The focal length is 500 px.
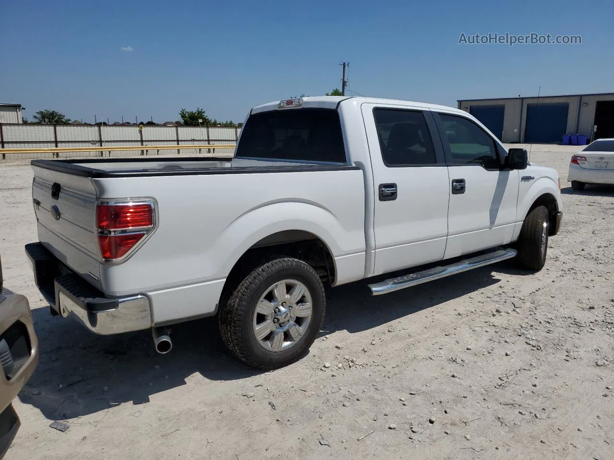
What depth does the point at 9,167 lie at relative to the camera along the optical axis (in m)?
20.1

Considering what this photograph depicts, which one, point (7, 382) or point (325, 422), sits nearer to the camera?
point (7, 382)

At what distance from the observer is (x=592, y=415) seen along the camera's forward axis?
3176 millimetres

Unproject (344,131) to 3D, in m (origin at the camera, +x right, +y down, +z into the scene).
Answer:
(0.31, -0.82, 4.11)

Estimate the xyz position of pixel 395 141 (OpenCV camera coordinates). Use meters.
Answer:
(0.79, -0.79, 4.44)

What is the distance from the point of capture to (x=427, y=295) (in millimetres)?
5422

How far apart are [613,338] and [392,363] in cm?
205

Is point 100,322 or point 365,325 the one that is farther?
point 365,325

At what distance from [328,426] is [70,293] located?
70.4 inches

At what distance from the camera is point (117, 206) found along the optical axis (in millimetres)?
2787

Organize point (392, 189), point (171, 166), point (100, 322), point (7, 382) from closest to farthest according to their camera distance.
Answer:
point (7, 382), point (100, 322), point (392, 189), point (171, 166)

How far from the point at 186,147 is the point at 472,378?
2398 cm

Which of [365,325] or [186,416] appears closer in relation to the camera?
[186,416]

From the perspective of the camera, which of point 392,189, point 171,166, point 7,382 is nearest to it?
point 7,382

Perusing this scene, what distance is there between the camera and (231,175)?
3.24 metres

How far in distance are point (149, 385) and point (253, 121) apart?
2882mm

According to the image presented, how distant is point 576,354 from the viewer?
4.02 metres

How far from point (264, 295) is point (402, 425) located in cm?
124

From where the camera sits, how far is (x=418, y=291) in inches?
219

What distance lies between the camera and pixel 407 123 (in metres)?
4.61

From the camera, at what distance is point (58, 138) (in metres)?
29.7

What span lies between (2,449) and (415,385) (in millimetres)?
2508

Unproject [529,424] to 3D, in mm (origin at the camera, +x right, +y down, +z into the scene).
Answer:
(1369, 1201, 3076)
